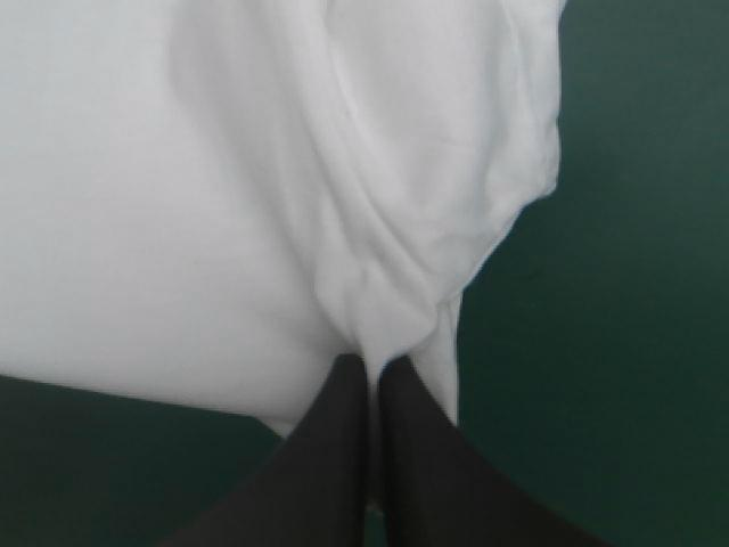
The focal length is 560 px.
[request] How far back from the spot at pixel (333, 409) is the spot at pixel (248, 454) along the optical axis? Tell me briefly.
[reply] 13.0 cm.
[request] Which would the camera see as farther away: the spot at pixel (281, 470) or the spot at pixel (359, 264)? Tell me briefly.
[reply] That would be the spot at pixel (359, 264).
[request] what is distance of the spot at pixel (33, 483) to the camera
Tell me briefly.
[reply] Maybe 24.9 cm.
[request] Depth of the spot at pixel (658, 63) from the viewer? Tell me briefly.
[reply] It's 15.7 cm away.
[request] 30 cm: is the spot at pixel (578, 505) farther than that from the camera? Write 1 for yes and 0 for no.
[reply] 0
